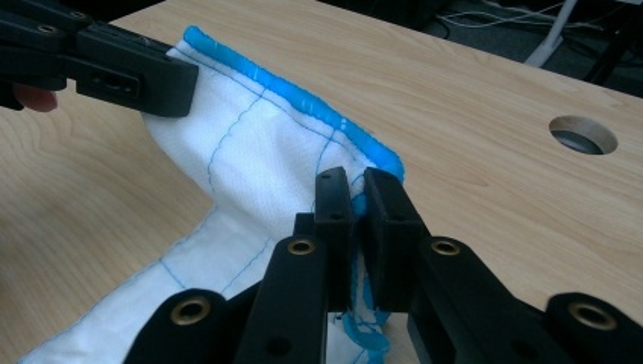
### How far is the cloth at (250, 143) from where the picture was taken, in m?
0.109 metres

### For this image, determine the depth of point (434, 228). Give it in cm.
22.0 centimetres

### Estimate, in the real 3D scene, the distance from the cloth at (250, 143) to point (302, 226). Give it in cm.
3.9 centimetres

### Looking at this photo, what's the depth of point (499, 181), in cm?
24.5 centimetres

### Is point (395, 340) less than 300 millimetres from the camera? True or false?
true

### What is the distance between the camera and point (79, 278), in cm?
20.4 centimetres

